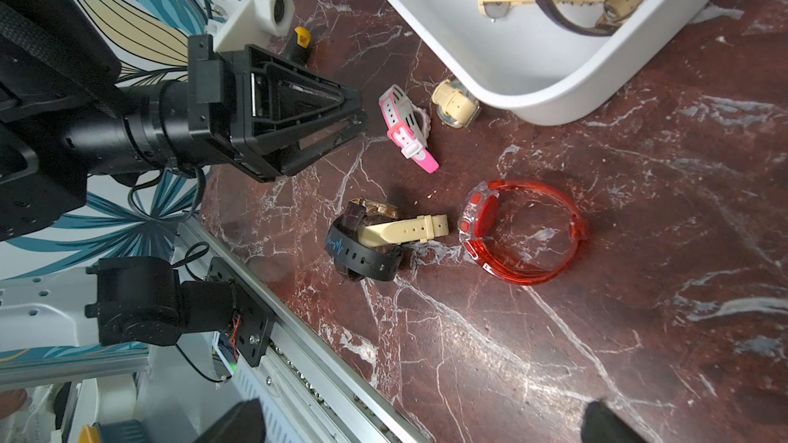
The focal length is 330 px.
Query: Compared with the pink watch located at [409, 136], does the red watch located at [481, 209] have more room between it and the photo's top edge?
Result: yes
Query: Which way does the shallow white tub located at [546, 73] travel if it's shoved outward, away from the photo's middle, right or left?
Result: right
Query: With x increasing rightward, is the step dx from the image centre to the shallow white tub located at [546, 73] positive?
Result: yes
